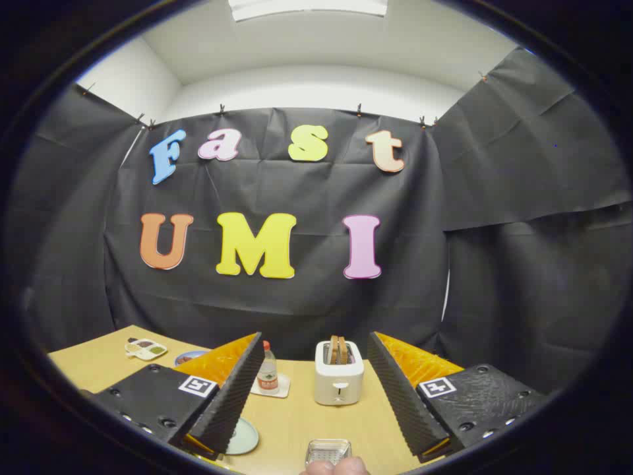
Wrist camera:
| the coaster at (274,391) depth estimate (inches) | 17.2 |
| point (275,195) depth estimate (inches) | 36.5 |
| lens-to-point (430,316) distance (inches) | 30.7 |
